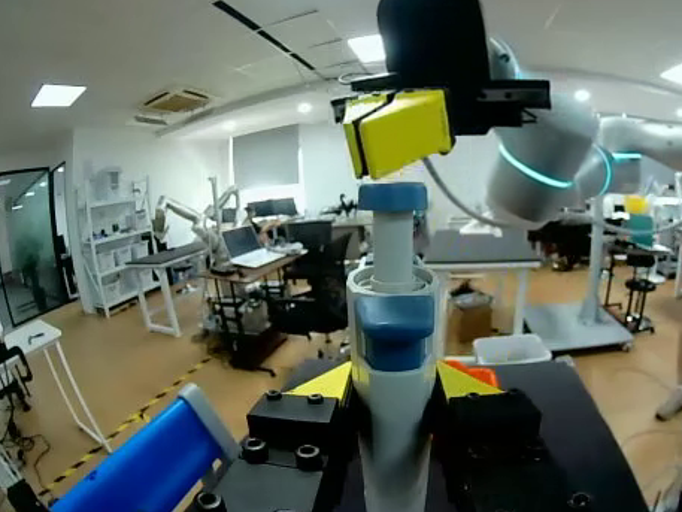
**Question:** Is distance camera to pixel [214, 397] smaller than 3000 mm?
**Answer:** yes

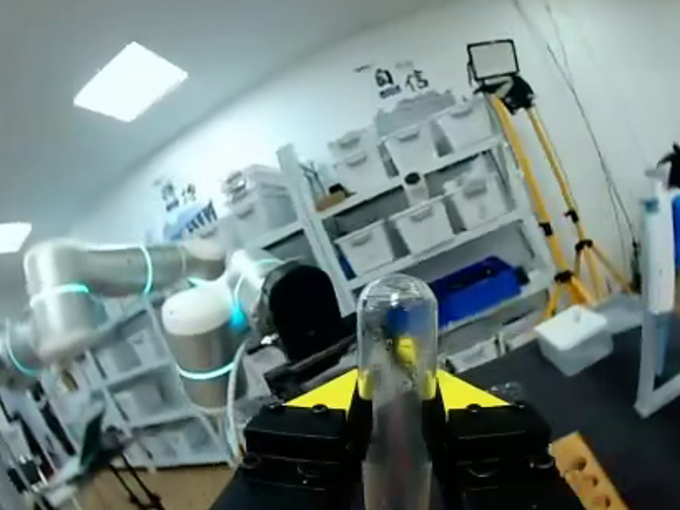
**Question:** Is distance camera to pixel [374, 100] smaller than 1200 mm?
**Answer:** no

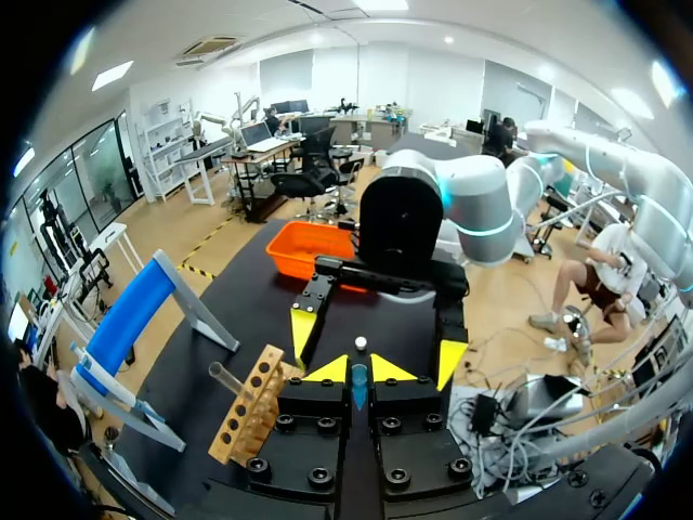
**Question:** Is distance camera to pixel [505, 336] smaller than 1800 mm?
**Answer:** yes

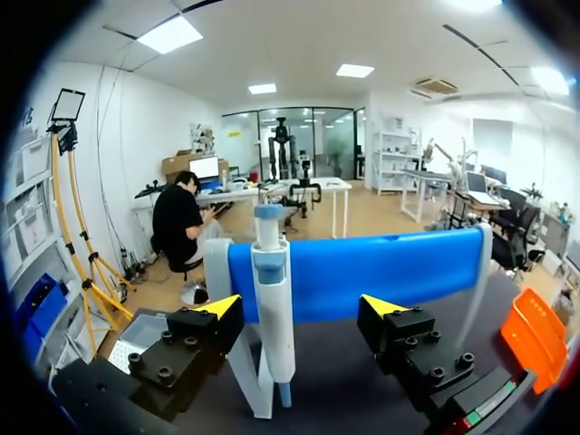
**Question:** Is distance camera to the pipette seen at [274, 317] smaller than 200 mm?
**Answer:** yes

